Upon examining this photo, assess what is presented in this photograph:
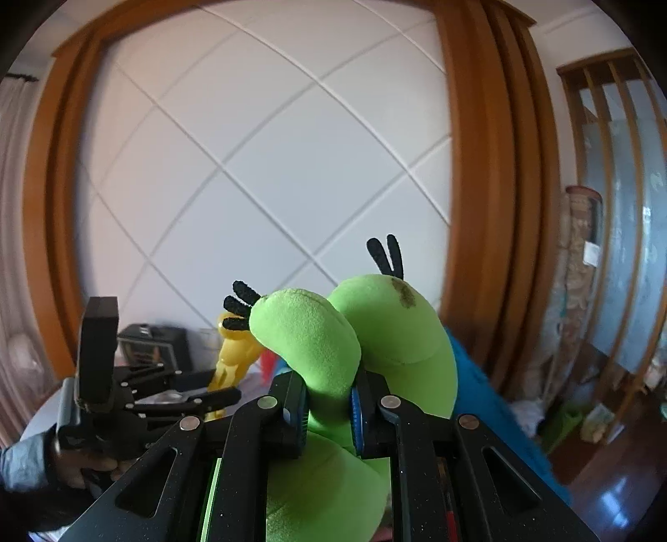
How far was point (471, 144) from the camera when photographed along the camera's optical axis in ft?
1.999

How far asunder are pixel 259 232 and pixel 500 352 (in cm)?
93.4

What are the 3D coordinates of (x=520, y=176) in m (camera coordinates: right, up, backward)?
(0.615, 0.346, -0.607)

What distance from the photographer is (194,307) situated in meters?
0.815

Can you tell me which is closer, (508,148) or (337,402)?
(337,402)

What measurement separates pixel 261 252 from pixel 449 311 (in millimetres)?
620

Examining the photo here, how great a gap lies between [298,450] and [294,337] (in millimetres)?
39

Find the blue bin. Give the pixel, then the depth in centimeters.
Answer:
(480, 375), 41.4 centimeters

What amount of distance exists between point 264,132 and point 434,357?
79.5 centimetres

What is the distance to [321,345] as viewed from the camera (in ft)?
0.289

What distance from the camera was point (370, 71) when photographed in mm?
626

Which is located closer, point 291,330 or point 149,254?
point 291,330

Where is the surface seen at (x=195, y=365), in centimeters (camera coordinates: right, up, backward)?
(-51.7, -31.2, -87.4)

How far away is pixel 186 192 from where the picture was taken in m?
0.709

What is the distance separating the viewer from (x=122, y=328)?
818 millimetres

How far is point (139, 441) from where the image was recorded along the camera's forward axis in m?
0.105

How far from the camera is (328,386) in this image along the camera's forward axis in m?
0.086
